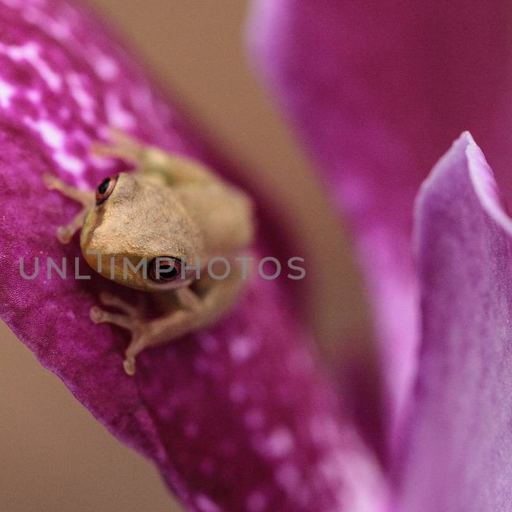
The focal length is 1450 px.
<question>In the real world, how wide is the tree frog at x=161, y=241 in mm? Answer in JSON.</question>
<answer>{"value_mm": 13}</answer>
<question>So how far away from us is the tree frog at x=161, y=241 in this picture in mm? Answer in JSON.</question>
<answer>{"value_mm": 84}</answer>
